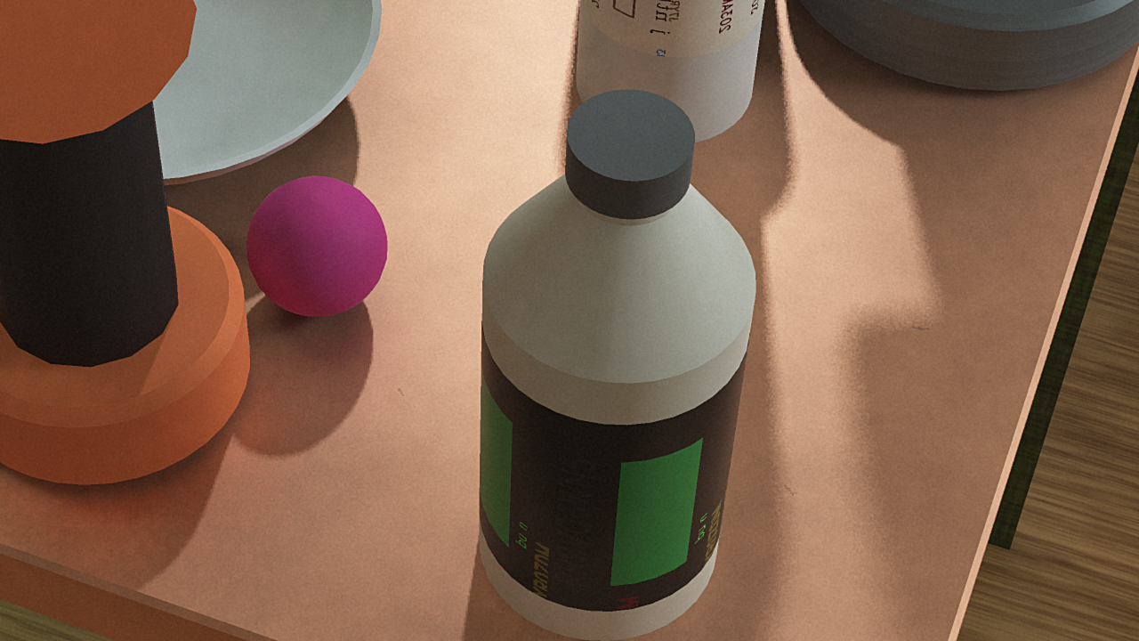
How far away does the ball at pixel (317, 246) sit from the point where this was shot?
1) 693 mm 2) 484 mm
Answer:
1
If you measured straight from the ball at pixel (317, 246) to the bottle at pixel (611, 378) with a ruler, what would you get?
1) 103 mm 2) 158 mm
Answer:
2
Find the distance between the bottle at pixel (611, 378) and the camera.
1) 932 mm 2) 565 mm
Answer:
2
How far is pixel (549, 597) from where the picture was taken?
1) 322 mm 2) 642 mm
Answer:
2
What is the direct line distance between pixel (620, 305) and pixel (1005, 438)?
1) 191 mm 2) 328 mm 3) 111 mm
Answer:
1
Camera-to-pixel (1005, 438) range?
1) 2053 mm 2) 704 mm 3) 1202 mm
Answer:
2
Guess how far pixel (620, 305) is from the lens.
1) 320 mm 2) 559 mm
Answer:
2
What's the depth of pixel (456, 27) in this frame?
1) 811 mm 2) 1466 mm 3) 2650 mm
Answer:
1
